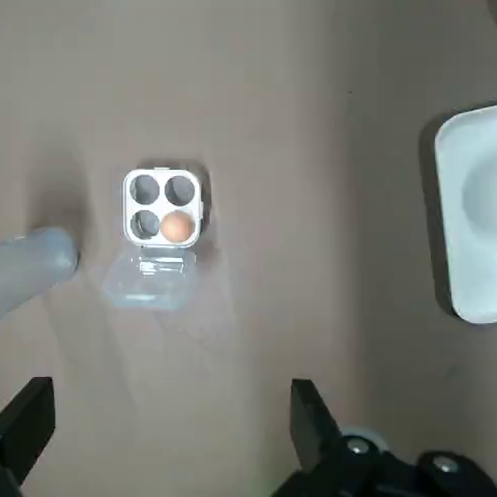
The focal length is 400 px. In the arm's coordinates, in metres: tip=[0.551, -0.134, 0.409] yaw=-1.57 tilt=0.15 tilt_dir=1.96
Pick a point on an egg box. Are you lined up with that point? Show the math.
Egg box: at (156, 192)
Spot straight below the gripper: (237, 236)
Gap right in the picture ≈ -0.106 m
Gap up in the picture ≈ 0.061 m
Picture right, in the arm's axes = (cos(yaw), sin(yaw)) = (cos(-1.57), sin(-1.57)) = (0.001, -1.000)
Picture up, in the arm's axes = (-sin(yaw), cos(yaw)) = (1.000, 0.001)
Move = gap right × picture right + gap up × picture up = -0.106 × (0.001, -1.000) + 0.061 × (1.000, 0.001) = (0.061, 0.106) m
New position = tip + move = (0.551, -0.134) + (0.061, 0.106) = (0.612, -0.028) m
Distance to move = √(0.061² + 0.106²) = 0.122 m
Lined up (within 0.02 m)? 0.122 ≥ 0.02, so no
